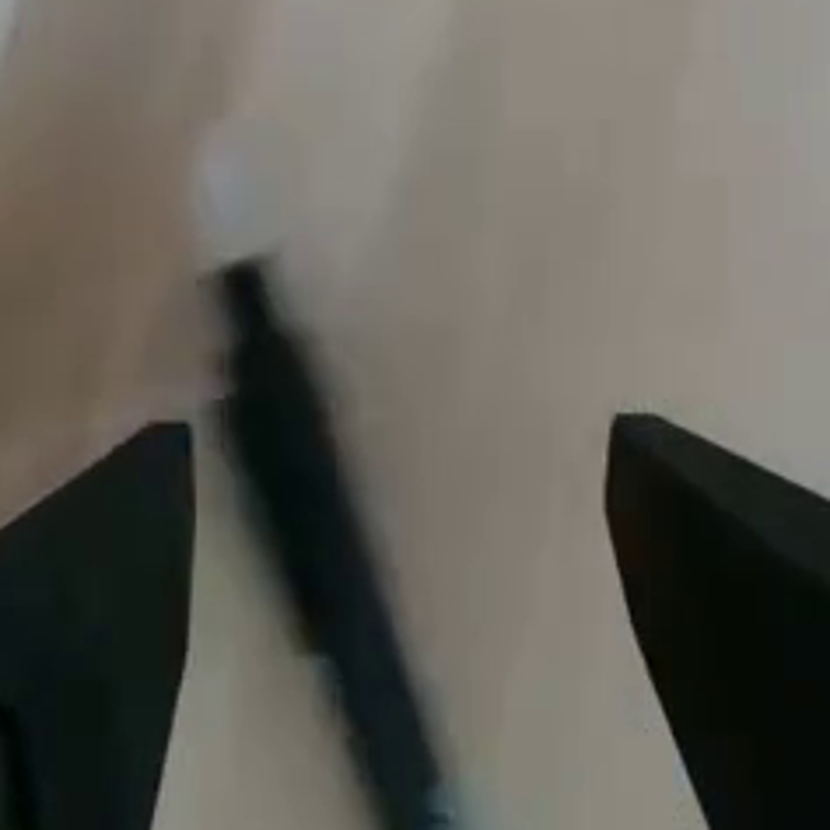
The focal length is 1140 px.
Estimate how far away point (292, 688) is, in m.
0.128
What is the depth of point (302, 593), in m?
0.128
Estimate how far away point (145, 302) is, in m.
0.121
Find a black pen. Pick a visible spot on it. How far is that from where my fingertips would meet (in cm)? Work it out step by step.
Where the fingertips would meet: at (394, 457), depth ≈ 11.0 cm
Black pen: at (299, 495), depth ≈ 12.7 cm
Forward = object depth - fingertip depth = 12.7 - 11.0 = 1.7 cm
Right of the fingertips ≈ -0.9 cm
Down from the fingertips ≈ 0.7 cm
Distance = sqrt(forward^2 + right^2 + down^2) = sqrt(1.7^2 + (-0.9)^2 + 0.7^2) = 2.0 cm
